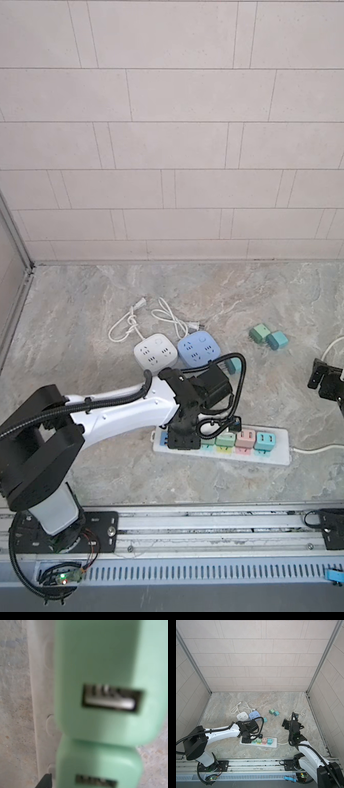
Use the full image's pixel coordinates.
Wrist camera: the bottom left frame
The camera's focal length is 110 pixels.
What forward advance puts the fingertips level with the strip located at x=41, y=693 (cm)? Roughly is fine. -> Approximately 1 cm.
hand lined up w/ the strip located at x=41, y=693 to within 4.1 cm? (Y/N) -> N
